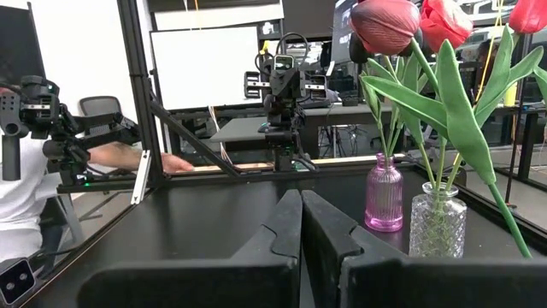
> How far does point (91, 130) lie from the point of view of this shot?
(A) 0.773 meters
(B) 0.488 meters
(A) 0.773 meters
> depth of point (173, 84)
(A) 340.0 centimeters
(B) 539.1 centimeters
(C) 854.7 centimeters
(A) 340.0 centimeters
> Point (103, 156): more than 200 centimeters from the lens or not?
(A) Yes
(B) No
(B) No
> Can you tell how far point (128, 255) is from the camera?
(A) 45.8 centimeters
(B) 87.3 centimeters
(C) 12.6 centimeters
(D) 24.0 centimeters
(A) 45.8 centimeters
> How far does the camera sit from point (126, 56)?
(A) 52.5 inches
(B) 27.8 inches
(B) 27.8 inches
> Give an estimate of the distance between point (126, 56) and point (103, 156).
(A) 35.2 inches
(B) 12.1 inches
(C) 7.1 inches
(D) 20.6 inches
(B) 12.1 inches
